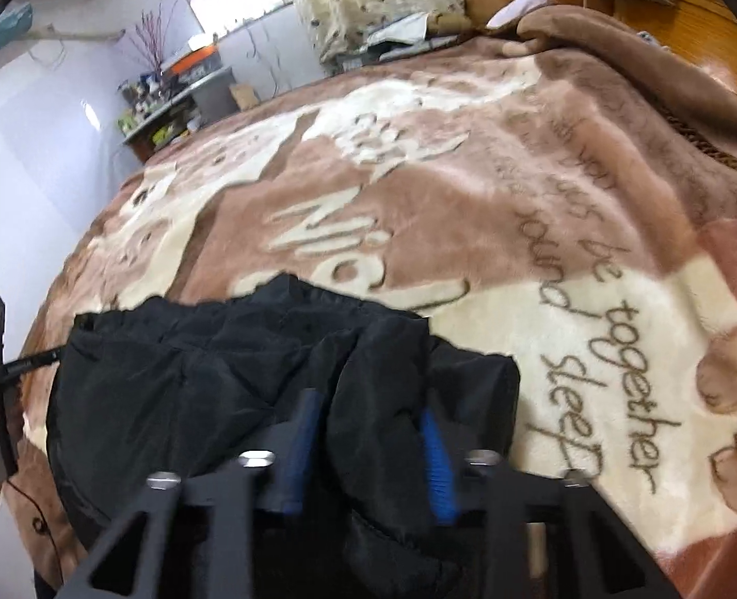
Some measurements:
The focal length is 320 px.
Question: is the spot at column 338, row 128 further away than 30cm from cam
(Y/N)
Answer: Y

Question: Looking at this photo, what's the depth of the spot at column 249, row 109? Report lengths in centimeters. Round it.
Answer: In this image, the depth of the spot at column 249, row 109 is roughly 102cm.

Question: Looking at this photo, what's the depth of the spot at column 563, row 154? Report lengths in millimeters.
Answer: The range from the camera to the spot at column 563, row 154 is 323mm.

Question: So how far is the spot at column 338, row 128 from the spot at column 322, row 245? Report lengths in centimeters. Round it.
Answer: The segment joining the spot at column 338, row 128 and the spot at column 322, row 245 has a length of 36cm.

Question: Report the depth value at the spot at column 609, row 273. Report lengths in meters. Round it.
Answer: Measured from the camera, the spot at column 609, row 273 is 0.22m away.

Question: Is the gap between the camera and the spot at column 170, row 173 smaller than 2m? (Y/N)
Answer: Y

